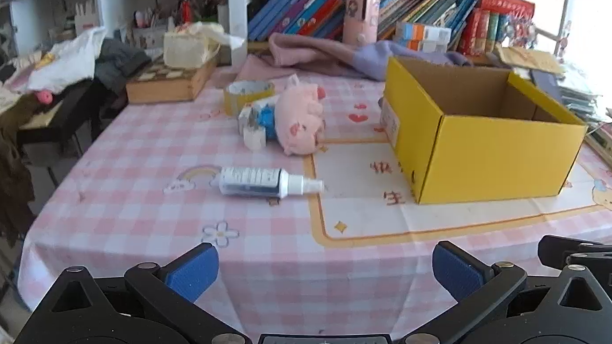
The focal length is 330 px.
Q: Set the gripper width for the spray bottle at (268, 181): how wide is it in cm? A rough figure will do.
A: 3
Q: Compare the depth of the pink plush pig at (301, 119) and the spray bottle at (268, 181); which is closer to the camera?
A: spray bottle
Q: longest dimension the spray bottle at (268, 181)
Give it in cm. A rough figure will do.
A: 12
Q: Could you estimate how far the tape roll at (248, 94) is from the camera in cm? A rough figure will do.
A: 53
